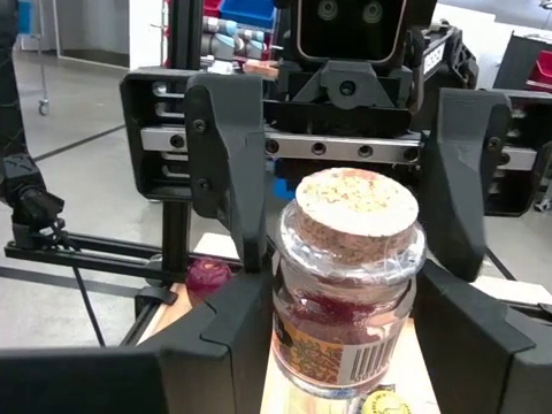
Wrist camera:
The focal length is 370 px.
- Cropping in from just one edge, from which edge, top or bottom, would the cork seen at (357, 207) survive longer than the jar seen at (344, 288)?
- bottom
- If the picture were flipped upside down, would the jar be below the cork?
- no
